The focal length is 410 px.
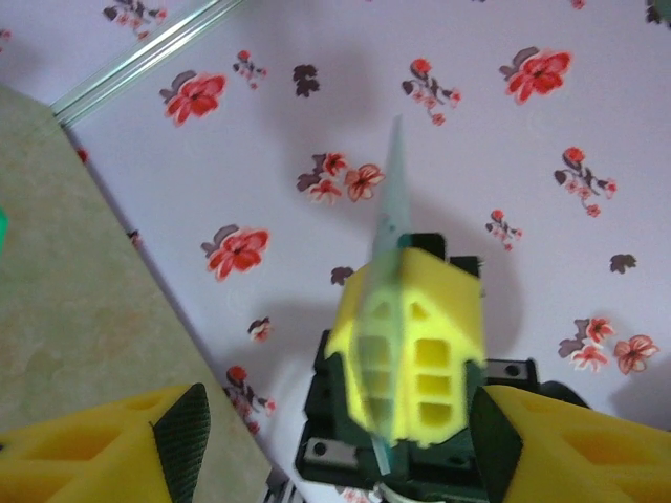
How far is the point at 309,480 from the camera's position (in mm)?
180

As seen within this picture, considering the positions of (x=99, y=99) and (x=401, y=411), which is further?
(x=99, y=99)

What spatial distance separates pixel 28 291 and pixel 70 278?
0.07 m

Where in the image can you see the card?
(394, 199)

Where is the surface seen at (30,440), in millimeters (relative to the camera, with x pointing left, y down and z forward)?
(48, 30, 64)

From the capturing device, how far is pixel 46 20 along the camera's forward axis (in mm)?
556

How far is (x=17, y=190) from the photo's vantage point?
493 millimetres

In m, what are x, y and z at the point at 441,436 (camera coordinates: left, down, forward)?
(-0.035, 0.061, 0.135)

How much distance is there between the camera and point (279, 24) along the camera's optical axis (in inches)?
27.55

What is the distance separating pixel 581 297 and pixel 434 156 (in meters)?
0.33

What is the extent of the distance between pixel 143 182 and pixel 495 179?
1.963ft

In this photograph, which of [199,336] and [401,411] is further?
[199,336]

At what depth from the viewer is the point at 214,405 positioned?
24.11 inches

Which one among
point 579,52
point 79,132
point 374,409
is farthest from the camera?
point 79,132

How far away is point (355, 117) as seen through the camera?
2.271ft

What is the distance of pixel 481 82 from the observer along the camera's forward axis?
2.234ft

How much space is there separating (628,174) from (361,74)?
468 millimetres

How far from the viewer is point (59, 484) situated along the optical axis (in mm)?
57
